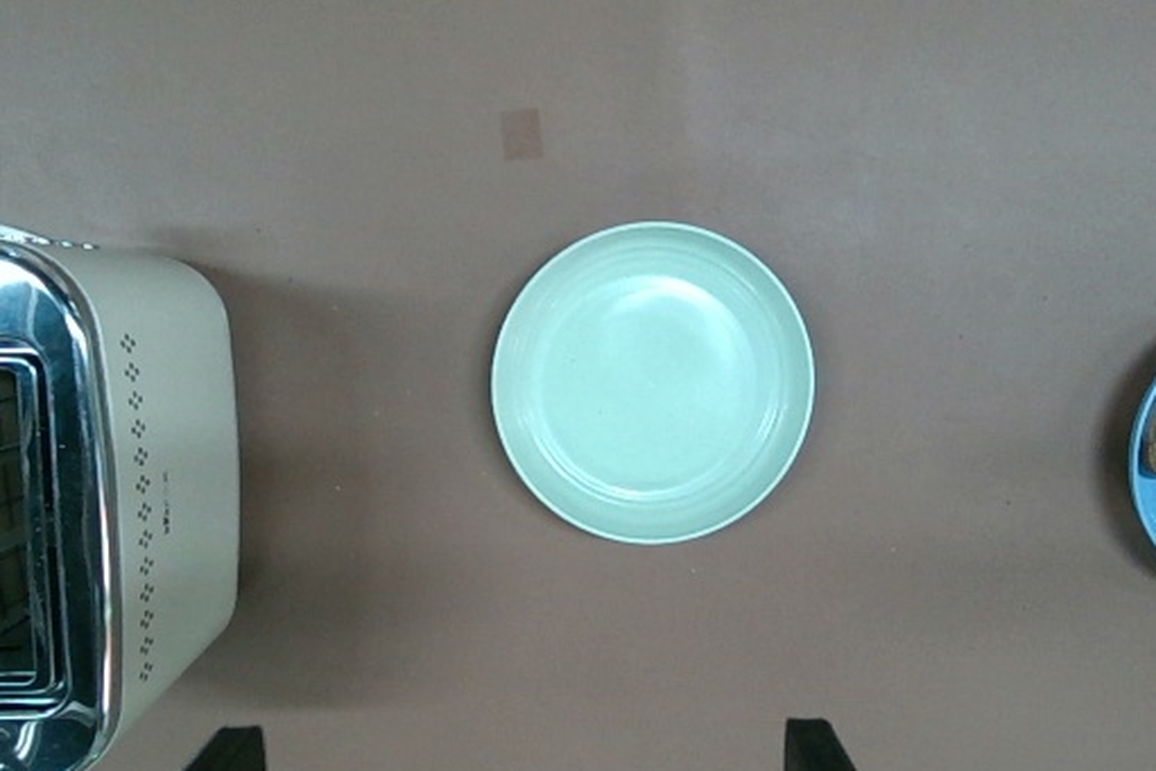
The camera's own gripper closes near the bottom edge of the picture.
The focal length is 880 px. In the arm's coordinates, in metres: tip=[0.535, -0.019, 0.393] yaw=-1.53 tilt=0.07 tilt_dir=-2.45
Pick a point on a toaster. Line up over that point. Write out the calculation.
Toaster: at (48, 403)
Where the gripper would land: (545, 424)
Offset right in the picture ≈ -0.205 m
Offset up in the picture ≈ 0.041 m
Picture right, in the arm's axes = (cos(yaw), sin(yaw)) = (cos(-1.53), sin(-1.53)) = (0.041, -0.999)
Picture up, in the arm's axes = (-sin(yaw), cos(yaw)) = (0.999, 0.041)
Move = offset right · picture right + offset up · picture up = -0.205 · (0.041, -0.999) + 0.041 · (0.999, 0.041) = (0.033, 0.206) m
Goal = tip + move = (0.535, -0.019) + (0.033, 0.206) = (0.568, 0.187) m
Distance to move = √(0.033² + 0.206²) = 0.209 m
Lined up already (within 0.02 m)? 0.209 ≥ 0.02, so no
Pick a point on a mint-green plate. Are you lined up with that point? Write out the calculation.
Mint-green plate: at (652, 358)
Where the gripper would land: (545, 424)
Offset right in the picture ≈ 0.069 m
Offset up in the picture ≈ 0.039 m
Picture right, in the arm's axes = (cos(yaw), sin(yaw)) = (cos(-1.53), sin(-1.53)) = (0.041, -0.999)
Picture up, in the arm's axes = (-sin(yaw), cos(yaw)) = (0.999, 0.041)
Move = offset right · picture right + offset up · picture up = 0.069 · (0.041, -0.999) + 0.039 · (0.999, 0.041) = (0.042, -0.067) m
Goal = tip + move = (0.535, -0.019) + (0.042, -0.067) = (0.577, -0.086) m
Distance to move = √(0.042² + (-0.067)²) = 0.079 m
Lined up (within 0.02 m)? 0.079 ≥ 0.02, so no
